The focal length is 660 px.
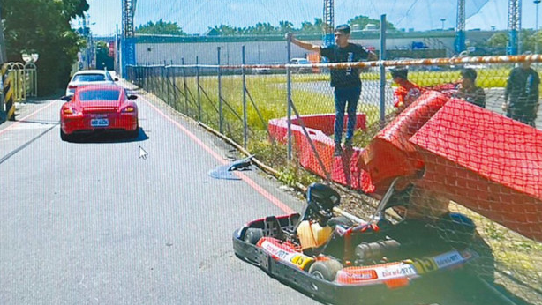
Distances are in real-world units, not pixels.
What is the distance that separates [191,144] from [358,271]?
9650 millimetres

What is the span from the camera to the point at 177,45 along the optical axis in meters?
36.1

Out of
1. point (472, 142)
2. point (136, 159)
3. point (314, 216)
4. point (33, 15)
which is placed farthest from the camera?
point (33, 15)

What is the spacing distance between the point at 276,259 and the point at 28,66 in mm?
34927

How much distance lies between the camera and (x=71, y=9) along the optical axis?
160 ft

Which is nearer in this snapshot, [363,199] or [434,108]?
[434,108]

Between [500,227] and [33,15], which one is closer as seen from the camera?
[500,227]

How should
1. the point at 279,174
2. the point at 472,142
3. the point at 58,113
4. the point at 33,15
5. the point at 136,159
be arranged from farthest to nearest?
the point at 33,15, the point at 58,113, the point at 136,159, the point at 279,174, the point at 472,142

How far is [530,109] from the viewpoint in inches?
195

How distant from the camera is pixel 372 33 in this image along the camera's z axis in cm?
1245

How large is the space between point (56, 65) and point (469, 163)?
39.8m

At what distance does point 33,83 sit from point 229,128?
26300mm

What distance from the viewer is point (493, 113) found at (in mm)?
4717

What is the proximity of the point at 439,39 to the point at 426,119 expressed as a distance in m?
9.70

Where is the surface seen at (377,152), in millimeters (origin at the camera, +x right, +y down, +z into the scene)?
(837, -3, 5188)

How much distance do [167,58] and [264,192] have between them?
98.5 ft

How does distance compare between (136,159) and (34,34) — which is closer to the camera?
(136,159)

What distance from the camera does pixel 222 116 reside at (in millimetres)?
14561

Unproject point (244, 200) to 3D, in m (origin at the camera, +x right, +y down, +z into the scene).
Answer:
(-0.33, 0.61, 8.36)

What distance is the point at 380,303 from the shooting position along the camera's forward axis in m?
4.71

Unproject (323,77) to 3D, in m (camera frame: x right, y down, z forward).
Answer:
(0.73, -1.05, 9.20)

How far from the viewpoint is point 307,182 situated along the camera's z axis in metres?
8.80

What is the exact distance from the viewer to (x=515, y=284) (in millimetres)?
5121
